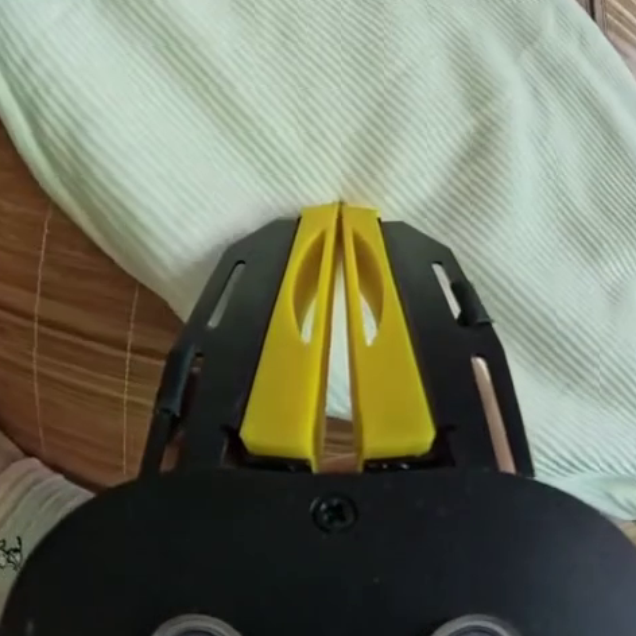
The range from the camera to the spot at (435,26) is 14.5 cm.
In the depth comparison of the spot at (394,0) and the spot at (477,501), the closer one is the spot at (477,501).
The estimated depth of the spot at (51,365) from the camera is 17.9 cm.
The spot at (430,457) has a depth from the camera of 6.7 cm.
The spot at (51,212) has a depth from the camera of 16.1 cm.
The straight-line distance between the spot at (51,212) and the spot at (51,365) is 8.1 cm.
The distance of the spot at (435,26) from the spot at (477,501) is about 20.0 cm.
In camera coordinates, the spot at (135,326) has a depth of 17.8 cm.
